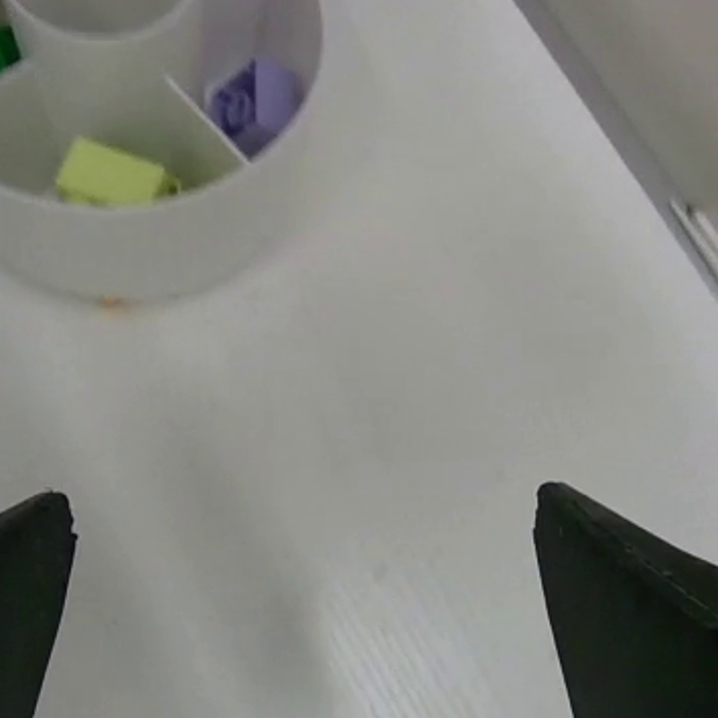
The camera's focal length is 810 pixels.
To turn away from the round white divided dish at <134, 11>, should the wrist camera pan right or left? Right
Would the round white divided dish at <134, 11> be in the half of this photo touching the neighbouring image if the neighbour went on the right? No
